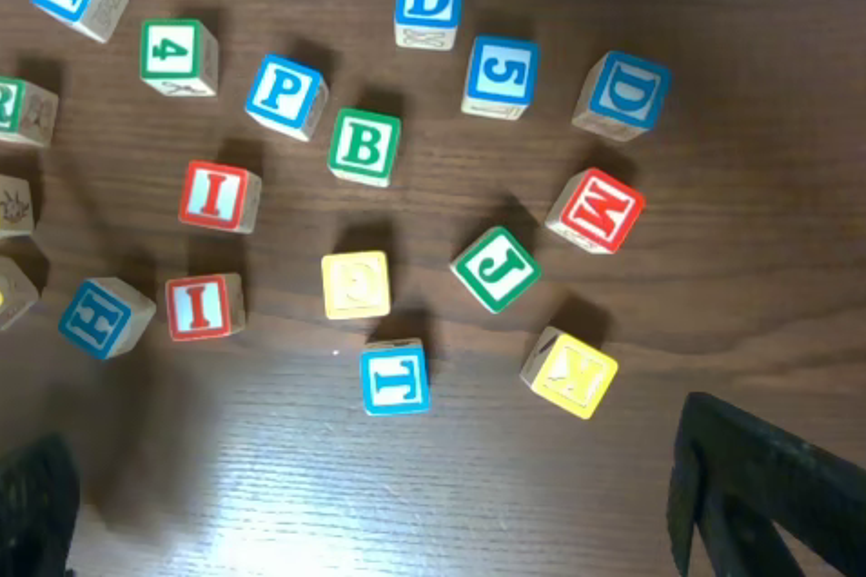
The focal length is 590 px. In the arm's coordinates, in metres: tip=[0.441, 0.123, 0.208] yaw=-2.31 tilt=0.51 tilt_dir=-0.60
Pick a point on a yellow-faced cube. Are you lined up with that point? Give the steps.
Yellow-faced cube: pixel (356, 296)
Where the gripper would land: (388, 350)
Gap right in the picture ≈ -0.016 m
Gap up in the picture ≈ 0.025 m
Picture right, in the arm's axes = (cos(yaw), sin(yaw)) = (cos(-2.31), sin(-2.31)) = (-0.674, -0.739)
Picture up, in the arm's axes = (-sin(yaw), cos(yaw)) = (0.739, -0.674)
Move = gap right · picture right + gap up · picture up = -0.016 · (-0.674, -0.739) + 0.025 · (0.739, -0.674) = (0.029, -0.005) m
Goal = tip + move = (0.441, 0.123) + (0.029, -0.005) = (0.470, 0.118) m
Distance to move = √(0.029² + (-0.005)²) = 0.029 m
Lined up (within 0.02 m)? 0.029 ≥ 0.02, so no
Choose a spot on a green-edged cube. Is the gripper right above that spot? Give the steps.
Green-edged cube: pixel (494, 267)
Where the gripper would land: (388, 350)
Gap right in the picture ≈ 0.049 m
Gap up in the picture ≈ 0.039 m
Picture right, in the arm's axes = (cos(yaw), sin(yaw)) = (cos(-2.31), sin(-2.31)) = (-0.674, -0.739)
Picture up, in the arm's axes = (-sin(yaw), cos(yaw)) = (0.739, -0.674)
Move = gap right · picture right + gap up · picture up = 0.049 · (-0.674, -0.739) + 0.039 · (0.739, -0.674) = (-0.004, -0.062) m
Goal = tip + move = (0.441, 0.123) + (-0.004, -0.062) = (0.437, 0.061) m
Distance to move = √((-0.004)² + (-0.062)²) = 0.062 m
Lined up (within 0.02 m)? 0.062 ≥ 0.02, so no
